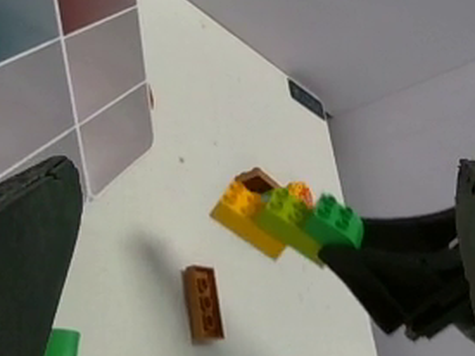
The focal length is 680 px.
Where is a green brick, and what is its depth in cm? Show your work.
Position in the image: (334, 225)
Edge pixels: (314, 211), (360, 244)
Size in the image = √((360 - 314)² + (244 - 211)²) = 57 px
Actual size ≈ 4.3 cm
Distance = focal length × actual size / size in the image = 680 × 4.3 / 57 = 51.3 cm
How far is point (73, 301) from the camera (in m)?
0.478
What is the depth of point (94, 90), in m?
0.450
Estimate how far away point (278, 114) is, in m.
0.904
